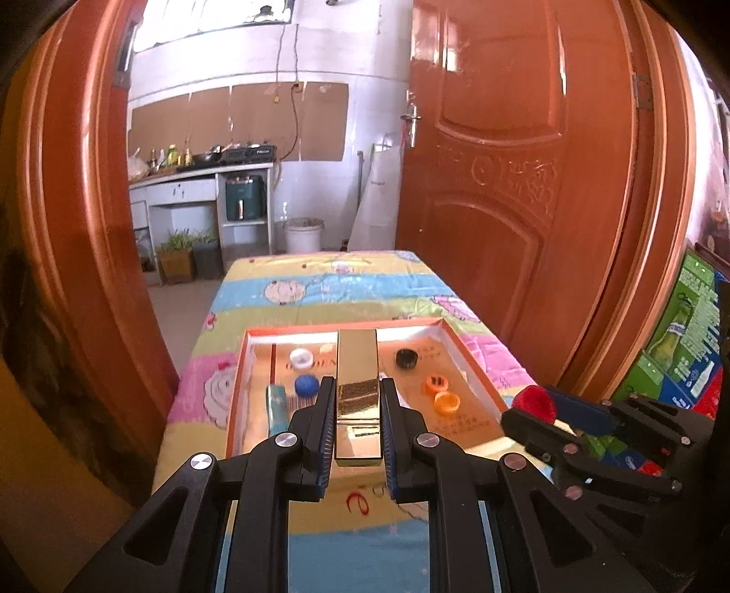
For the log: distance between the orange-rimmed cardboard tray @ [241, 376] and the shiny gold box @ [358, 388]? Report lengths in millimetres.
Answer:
252 millimetres
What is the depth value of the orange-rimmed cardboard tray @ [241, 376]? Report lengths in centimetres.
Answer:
31.2 centimetres
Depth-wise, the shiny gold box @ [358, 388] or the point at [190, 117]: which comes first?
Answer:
the shiny gold box @ [358, 388]
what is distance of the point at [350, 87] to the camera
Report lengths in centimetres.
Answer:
164.2 centimetres
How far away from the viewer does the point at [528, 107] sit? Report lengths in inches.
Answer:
18.8 inches
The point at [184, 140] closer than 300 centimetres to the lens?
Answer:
yep
